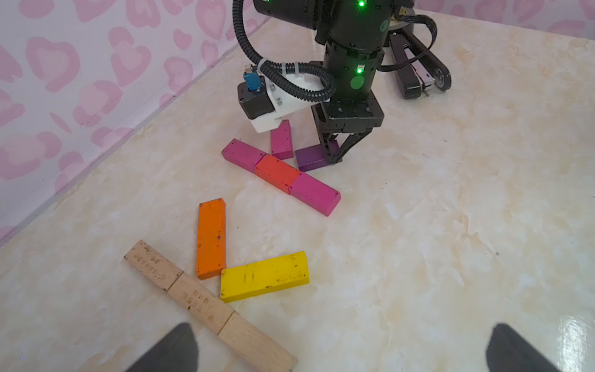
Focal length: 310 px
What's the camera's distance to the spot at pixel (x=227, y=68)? 58.9 cm
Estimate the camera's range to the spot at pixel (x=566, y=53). 43.9 cm
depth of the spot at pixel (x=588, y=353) 24.3 cm
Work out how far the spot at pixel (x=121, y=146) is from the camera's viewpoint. 52.1 cm
